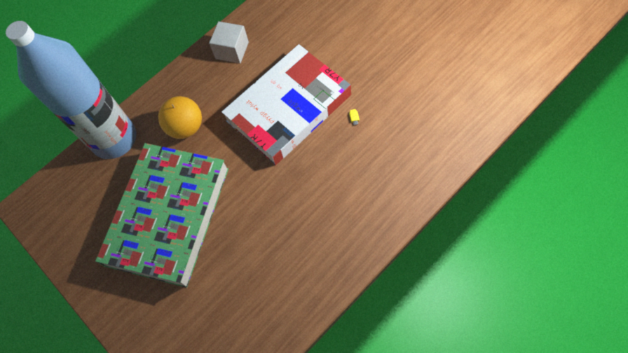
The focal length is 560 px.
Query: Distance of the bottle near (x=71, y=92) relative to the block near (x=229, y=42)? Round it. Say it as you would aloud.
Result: thirty-one centimetres
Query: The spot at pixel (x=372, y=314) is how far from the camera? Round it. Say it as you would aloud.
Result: one hundred fifty-three centimetres
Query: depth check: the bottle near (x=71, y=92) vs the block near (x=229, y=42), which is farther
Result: the block
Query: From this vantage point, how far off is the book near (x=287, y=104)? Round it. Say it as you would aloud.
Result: ninety-eight centimetres
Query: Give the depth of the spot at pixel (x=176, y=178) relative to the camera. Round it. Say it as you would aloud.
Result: ninety-four centimetres
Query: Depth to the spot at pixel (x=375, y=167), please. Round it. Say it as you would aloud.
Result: ninety-six centimetres
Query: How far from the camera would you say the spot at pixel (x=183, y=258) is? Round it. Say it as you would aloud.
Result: eighty-eight centimetres
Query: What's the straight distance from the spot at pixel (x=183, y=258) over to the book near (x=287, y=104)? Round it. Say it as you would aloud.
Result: thirty-two centimetres
